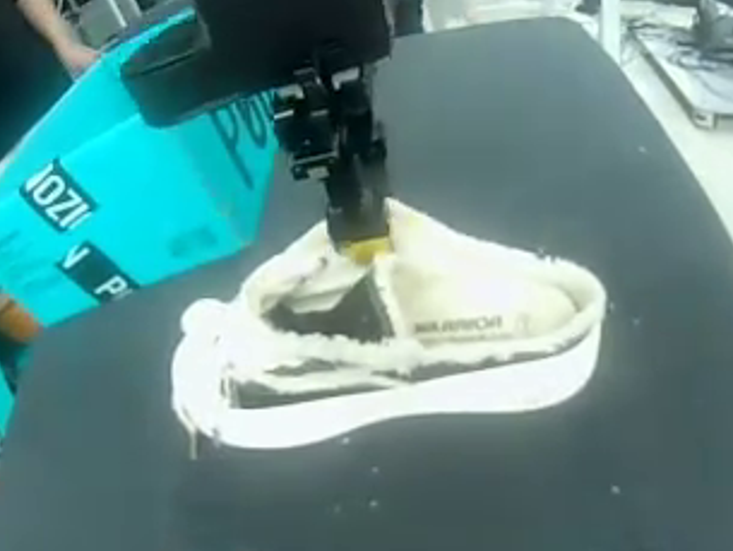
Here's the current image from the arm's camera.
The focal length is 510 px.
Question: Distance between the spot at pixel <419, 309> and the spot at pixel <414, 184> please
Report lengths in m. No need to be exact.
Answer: 0.17 metres.

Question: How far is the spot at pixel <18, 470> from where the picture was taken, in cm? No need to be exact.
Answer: 37 centimetres.

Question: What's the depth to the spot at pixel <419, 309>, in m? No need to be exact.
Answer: 0.29 metres.

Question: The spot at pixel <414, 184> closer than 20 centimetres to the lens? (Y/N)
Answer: N.

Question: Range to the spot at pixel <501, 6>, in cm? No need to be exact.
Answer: 278 centimetres.

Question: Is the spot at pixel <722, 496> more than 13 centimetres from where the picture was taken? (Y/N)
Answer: Y.

